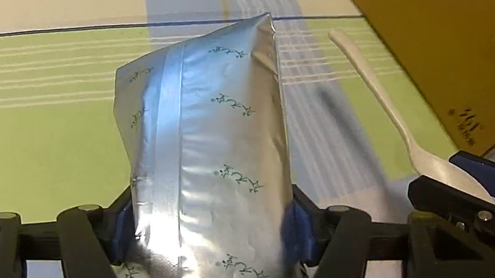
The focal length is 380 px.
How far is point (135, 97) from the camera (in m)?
0.15
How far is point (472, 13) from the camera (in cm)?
24.2
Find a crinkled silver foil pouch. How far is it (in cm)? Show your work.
Location: (208, 145)
Edges: (130, 169), (288, 152)
Size in the image = sqrt((288 - 130)^2 + (169 - 152)^2) = 159 px
Physical size: about 5.6 cm
Distance from the camera = focal length * physical size / size in the image = 380 * 5.6 / 159 = 13.4 cm
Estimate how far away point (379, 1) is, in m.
0.34
